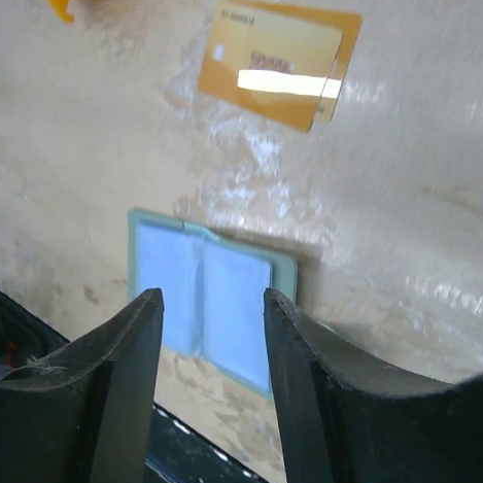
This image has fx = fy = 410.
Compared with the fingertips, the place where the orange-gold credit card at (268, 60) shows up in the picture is higher.
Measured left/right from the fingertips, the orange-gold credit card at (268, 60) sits 1.2 inches right.
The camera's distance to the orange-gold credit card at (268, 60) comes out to 9.1 inches.
